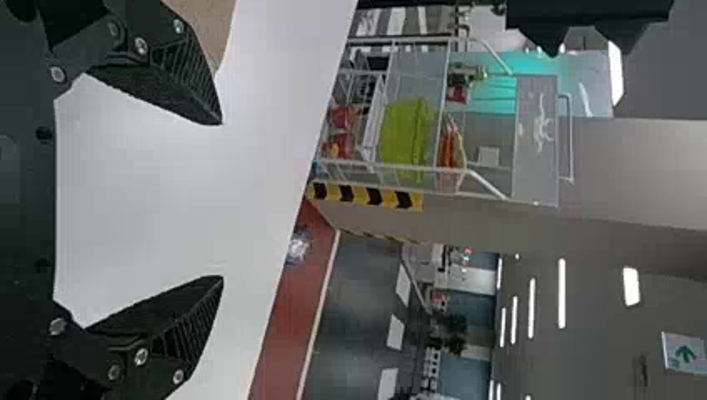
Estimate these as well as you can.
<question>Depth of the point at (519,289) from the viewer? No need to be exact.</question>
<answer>8.0 m</answer>
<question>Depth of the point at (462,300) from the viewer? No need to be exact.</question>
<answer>10.1 m</answer>
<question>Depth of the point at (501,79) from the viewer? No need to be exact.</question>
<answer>2.3 m</answer>
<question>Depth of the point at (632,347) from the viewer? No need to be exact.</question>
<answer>3.3 m</answer>
